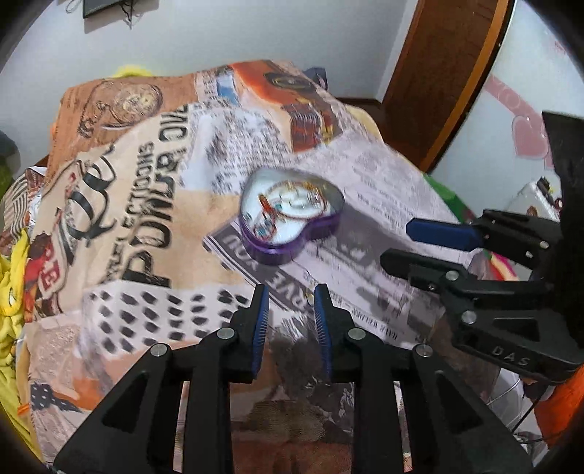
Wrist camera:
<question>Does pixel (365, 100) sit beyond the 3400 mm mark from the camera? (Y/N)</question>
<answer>N.</answer>
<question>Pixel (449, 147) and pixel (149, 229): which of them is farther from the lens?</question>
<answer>Pixel (449, 147).</answer>
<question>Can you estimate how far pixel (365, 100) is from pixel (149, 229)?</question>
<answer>Roughly 2289 mm.</answer>
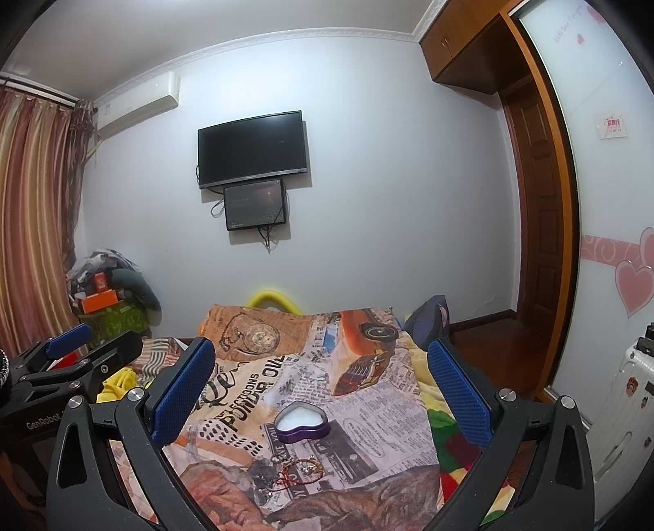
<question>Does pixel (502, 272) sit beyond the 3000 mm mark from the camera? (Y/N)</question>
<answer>N.</answer>
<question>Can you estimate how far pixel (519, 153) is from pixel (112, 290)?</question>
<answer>Roughly 3222 mm.</answer>
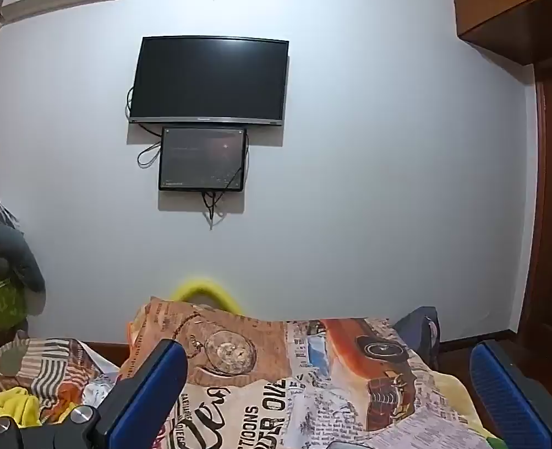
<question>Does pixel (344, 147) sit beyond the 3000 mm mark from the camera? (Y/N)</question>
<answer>N.</answer>
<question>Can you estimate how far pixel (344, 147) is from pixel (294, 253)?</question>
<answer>Roughly 589 mm.</answer>
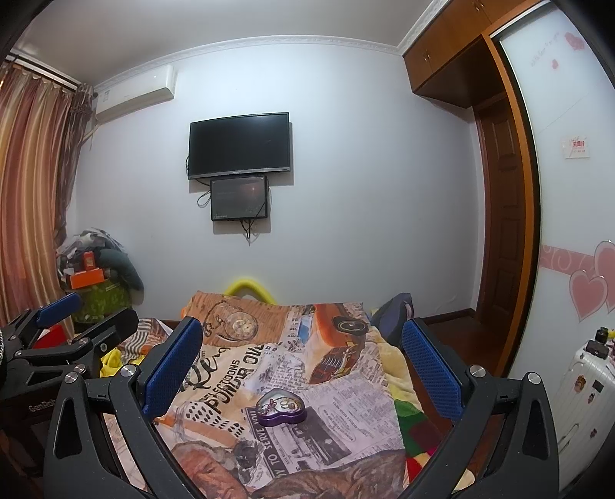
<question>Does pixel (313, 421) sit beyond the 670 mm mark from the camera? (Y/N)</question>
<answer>N.</answer>
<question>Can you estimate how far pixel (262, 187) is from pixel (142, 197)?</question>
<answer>Roughly 1000 mm.</answer>
